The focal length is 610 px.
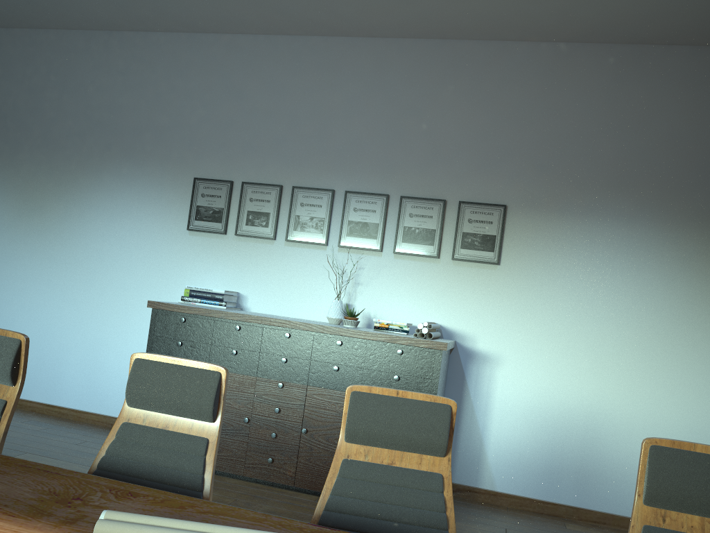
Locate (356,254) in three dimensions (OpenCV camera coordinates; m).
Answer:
(0.01, -0.34, 5.22)

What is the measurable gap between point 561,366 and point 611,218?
3.98 ft

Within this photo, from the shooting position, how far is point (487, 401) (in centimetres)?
491

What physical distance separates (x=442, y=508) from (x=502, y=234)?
322cm

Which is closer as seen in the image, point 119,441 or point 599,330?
point 119,441

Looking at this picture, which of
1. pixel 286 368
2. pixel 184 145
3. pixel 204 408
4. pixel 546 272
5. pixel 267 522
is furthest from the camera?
pixel 184 145

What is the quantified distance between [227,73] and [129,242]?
1.80m

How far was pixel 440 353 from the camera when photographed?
169 inches

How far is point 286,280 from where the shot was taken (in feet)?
17.6

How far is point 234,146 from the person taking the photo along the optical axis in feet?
18.2

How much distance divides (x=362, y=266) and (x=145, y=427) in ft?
10.4

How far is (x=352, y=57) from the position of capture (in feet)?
17.5

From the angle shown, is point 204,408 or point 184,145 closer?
point 204,408

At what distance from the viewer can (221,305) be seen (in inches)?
202

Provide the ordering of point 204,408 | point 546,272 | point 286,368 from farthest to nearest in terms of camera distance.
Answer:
point 546,272
point 286,368
point 204,408

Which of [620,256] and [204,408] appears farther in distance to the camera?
[620,256]

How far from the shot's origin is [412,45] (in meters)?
5.20

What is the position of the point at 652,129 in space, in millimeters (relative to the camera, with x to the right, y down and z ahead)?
(2289, -1274, 4733)

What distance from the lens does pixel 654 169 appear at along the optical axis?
471 cm

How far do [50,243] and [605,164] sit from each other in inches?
199

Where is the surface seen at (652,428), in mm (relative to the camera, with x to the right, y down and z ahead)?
(2238, 1006, 4628)

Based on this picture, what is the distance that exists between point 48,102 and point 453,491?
5.25m

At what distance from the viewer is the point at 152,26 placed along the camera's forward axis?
18.6ft
